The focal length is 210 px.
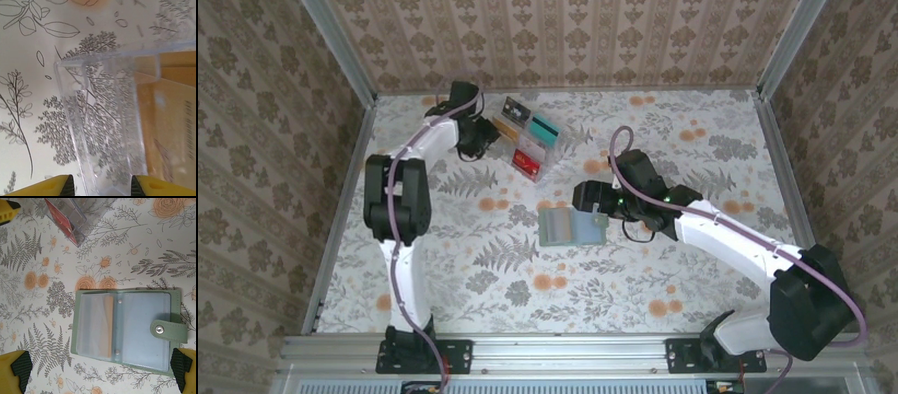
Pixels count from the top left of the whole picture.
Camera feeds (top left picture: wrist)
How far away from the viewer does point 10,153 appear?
0.122 metres

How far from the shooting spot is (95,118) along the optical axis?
0.143 meters

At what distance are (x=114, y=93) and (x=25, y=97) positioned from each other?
5.8cm

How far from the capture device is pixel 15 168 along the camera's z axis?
4.93 inches

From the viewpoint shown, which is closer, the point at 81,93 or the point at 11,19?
the point at 11,19

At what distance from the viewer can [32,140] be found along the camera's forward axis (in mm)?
127

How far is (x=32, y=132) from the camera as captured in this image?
126mm

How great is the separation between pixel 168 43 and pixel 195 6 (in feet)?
0.123

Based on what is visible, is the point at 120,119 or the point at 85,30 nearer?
the point at 85,30

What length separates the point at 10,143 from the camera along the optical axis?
121mm

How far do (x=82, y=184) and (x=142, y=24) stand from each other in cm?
11.8

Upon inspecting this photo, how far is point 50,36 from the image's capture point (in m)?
0.121

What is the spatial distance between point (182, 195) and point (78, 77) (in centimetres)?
8.8

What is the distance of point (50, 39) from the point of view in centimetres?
12.2

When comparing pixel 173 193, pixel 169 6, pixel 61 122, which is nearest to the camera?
pixel 173 193

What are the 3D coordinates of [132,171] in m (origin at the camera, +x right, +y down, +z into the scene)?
(0.027, 0.059, 0.166)

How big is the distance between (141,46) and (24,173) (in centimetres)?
11.3

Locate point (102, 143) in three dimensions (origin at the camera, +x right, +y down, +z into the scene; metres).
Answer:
(0.004, 0.033, 0.150)

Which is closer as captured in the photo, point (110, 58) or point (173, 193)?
point (173, 193)

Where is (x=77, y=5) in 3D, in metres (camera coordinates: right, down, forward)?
(-0.012, -0.053, 0.125)

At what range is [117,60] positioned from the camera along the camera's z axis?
143 millimetres

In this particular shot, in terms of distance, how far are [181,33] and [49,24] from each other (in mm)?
101

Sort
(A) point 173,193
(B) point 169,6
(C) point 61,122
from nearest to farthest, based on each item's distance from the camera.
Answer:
(A) point 173,193 < (C) point 61,122 < (B) point 169,6
